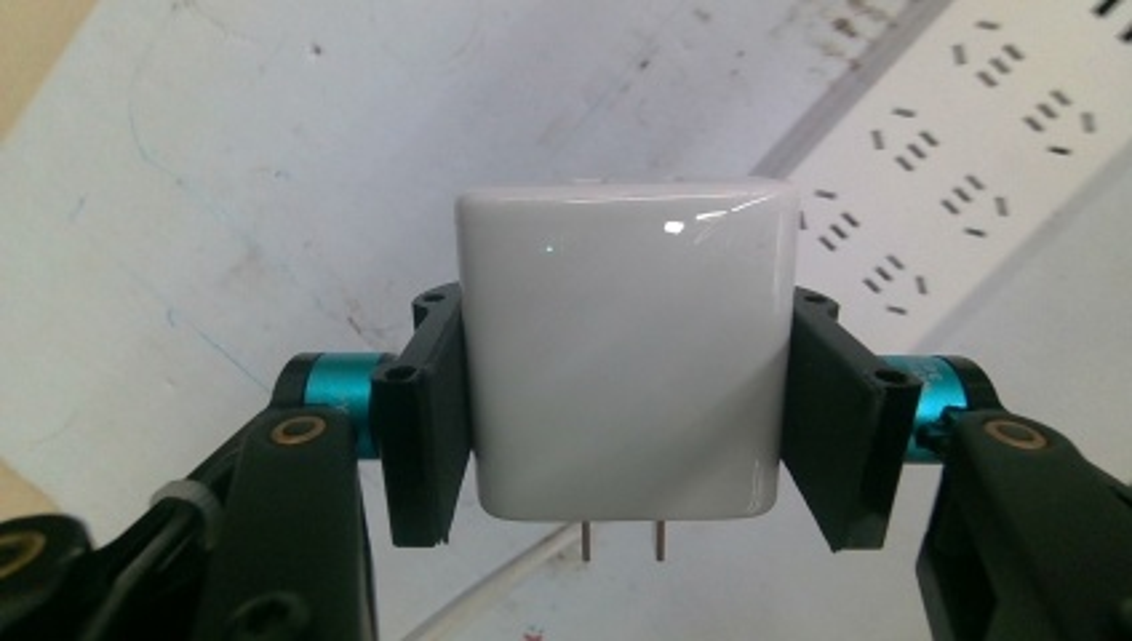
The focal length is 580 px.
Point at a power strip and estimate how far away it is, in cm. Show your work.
Position in the image: (965, 148)
Edges: (892, 65), (1042, 222)
Span in pixels = √((1042 - 892)² + (222 - 65)²) = 217 px
Real span ≈ 8.7 cm
Depth = focal length · real span / span in pixels = 580 · 8.7 / 217 = 23.3 cm
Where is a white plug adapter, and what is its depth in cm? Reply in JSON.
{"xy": [620, 345], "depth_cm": 9.3}
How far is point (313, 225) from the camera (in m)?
0.277
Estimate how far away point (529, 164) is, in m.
0.267
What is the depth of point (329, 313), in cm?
28.2
